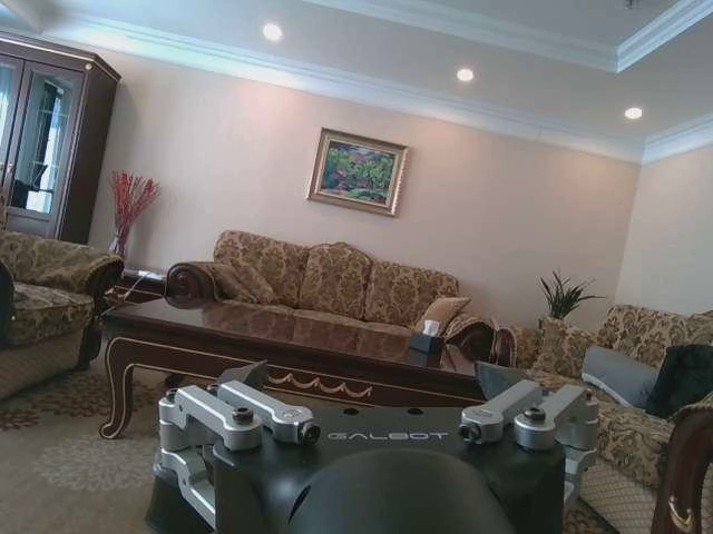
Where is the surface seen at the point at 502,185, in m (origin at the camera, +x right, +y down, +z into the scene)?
(1.379, -0.774, 3.963)

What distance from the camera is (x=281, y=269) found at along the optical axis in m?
3.544

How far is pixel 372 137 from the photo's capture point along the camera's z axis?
3.882 metres

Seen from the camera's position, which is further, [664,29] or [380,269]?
[380,269]

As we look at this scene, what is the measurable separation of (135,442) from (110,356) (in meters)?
0.362

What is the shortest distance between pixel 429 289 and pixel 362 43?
6.525 ft

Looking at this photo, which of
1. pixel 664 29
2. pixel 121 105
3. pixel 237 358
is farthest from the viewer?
pixel 121 105

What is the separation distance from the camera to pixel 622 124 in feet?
12.385

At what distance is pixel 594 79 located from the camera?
3142 millimetres

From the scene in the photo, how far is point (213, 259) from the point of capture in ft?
11.627

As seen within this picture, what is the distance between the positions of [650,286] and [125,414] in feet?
12.915

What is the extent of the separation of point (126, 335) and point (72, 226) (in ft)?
7.645

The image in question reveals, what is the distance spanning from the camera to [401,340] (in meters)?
2.359

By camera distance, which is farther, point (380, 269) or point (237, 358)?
point (380, 269)

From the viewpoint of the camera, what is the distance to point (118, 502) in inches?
53.02

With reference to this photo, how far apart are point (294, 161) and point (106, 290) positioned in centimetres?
196.7

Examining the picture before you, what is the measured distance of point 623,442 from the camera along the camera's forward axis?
1.657 m

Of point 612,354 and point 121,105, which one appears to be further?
point 121,105

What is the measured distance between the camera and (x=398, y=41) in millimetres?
3151

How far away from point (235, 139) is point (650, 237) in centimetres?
370.7

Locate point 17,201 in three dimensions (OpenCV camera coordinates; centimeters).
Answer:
(-265.2, -54.2, 342.6)

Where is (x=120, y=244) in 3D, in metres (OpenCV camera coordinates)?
(-1.918, -0.216, 3.608)

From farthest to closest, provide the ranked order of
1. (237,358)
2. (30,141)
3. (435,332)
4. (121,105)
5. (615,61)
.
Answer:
(121,105) > (30,141) > (615,61) > (435,332) > (237,358)
